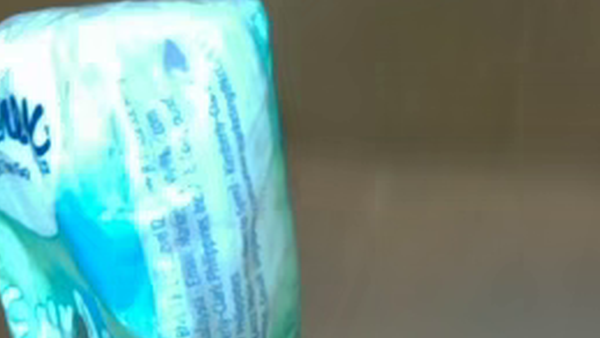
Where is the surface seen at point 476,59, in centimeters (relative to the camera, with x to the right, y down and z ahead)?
(10.0, -6.3, 44.6)

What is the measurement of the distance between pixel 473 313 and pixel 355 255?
8.0cm

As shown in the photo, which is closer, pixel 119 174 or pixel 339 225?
pixel 119 174

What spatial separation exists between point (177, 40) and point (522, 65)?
387 mm

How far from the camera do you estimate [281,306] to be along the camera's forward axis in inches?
3.96

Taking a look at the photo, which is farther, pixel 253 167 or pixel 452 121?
pixel 452 121

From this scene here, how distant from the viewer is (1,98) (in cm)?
8.7

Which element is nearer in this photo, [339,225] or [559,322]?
[559,322]

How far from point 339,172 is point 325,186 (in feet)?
0.046

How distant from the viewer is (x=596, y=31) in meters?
0.407

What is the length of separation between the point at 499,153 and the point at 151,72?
1.490 feet

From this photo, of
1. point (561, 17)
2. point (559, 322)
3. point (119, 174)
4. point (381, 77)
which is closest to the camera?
point (119, 174)

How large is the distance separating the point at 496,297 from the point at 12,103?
0.411 m

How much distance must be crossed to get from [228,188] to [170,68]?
15 mm

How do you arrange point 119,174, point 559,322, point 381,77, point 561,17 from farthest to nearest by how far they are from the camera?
1. point 381,77
2. point 559,322
3. point 561,17
4. point 119,174

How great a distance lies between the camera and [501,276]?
0.467 meters

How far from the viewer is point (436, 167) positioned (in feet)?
1.688

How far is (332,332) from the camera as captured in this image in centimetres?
46.4

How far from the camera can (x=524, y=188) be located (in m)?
0.496

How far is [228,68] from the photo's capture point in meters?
0.087

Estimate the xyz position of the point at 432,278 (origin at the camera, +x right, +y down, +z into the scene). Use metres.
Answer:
(0.080, 0.068, 0.472)

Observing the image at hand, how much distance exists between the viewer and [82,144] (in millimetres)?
82

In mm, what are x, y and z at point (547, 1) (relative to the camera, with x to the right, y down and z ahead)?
(124, -85, 396)
